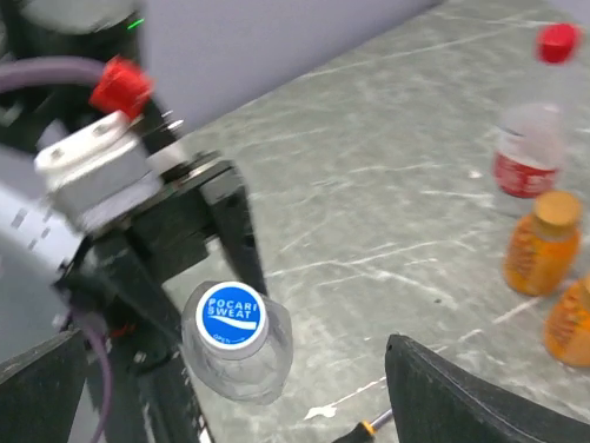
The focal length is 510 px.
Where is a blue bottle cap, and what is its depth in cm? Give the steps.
Location: (231, 315)
Opposite edges: (231, 282), (231, 356)
Apparent size = 356 - 282 = 74 px
Physical size ≈ 3.1 cm
Distance from the camera = focal length · physical size / apparent size = 510 · 3.1 / 74 = 21.4 cm
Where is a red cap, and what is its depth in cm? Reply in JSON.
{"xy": [561, 34], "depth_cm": 42.3}
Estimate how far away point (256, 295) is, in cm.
21.5
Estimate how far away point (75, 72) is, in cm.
24.4
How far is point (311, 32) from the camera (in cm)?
80.7
